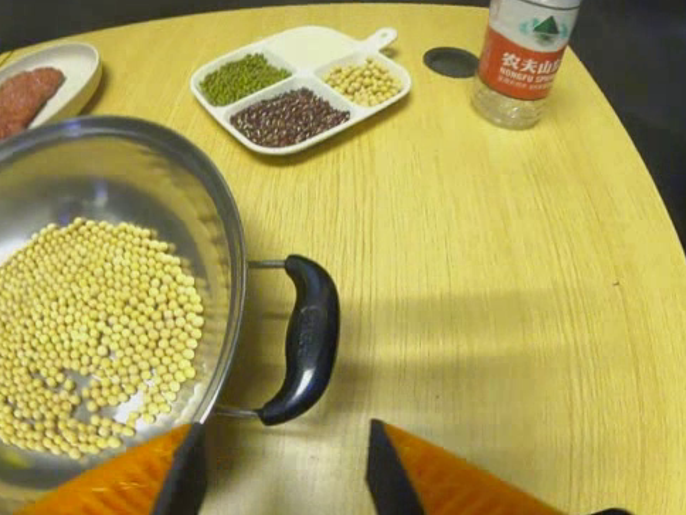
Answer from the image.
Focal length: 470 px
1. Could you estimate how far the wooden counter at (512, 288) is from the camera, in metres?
0.255
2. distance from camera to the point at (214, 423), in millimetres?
213
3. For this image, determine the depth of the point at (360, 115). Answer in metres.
0.321
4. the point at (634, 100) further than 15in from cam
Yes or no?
Yes.
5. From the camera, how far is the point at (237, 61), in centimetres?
38.1
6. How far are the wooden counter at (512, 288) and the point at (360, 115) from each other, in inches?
7.0
